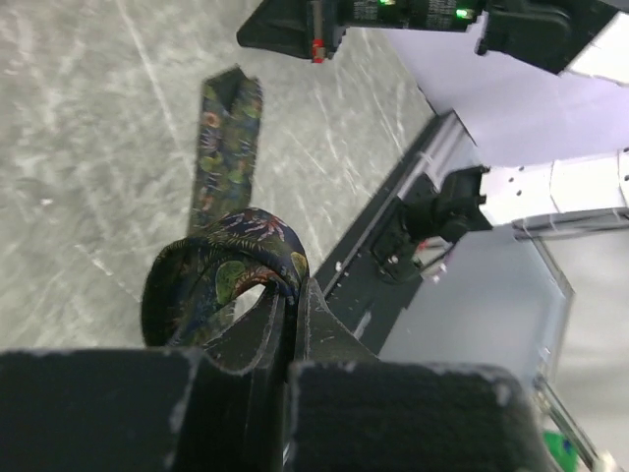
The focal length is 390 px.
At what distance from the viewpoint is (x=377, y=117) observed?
2.069 feet

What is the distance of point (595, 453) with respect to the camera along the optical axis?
86.6 cm

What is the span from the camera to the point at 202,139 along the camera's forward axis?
17.41 inches

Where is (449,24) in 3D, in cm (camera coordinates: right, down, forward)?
(10.6, -16.6, 29.5)

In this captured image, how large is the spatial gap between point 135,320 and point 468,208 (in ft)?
1.336

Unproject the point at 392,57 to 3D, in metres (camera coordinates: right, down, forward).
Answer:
(0.142, -0.323, 0.683)

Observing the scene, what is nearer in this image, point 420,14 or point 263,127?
point 420,14

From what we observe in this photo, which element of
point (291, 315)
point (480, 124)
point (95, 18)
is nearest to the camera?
point (291, 315)

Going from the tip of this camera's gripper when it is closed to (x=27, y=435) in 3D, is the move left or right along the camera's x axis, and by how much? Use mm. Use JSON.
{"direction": "left", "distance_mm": 17}

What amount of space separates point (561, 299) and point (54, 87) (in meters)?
1.063

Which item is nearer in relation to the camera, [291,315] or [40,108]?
[291,315]

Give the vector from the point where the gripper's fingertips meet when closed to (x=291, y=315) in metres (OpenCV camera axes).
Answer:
(0.000, 0.004, -0.042)

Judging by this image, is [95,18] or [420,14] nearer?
[420,14]

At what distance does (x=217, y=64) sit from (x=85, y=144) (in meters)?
0.189

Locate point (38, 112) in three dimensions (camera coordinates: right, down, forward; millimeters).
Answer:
(-254, -116, 351)

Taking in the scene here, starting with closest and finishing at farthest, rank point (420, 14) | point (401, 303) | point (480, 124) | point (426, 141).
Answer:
1. point (420, 14)
2. point (401, 303)
3. point (426, 141)
4. point (480, 124)

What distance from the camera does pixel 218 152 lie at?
44.8 centimetres

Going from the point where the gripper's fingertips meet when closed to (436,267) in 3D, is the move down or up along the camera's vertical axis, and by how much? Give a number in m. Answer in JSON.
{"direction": "down", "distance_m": 0.031}

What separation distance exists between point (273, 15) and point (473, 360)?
0.622 meters

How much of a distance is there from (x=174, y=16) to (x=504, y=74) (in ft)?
1.794

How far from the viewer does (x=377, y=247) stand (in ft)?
1.872

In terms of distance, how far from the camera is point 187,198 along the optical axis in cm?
42.1

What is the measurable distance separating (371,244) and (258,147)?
21.5 cm

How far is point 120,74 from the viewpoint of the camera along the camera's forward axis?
0.400 metres

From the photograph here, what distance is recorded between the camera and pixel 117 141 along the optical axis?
388mm

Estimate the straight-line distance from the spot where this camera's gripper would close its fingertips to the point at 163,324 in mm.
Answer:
61

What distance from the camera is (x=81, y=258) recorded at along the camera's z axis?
353mm
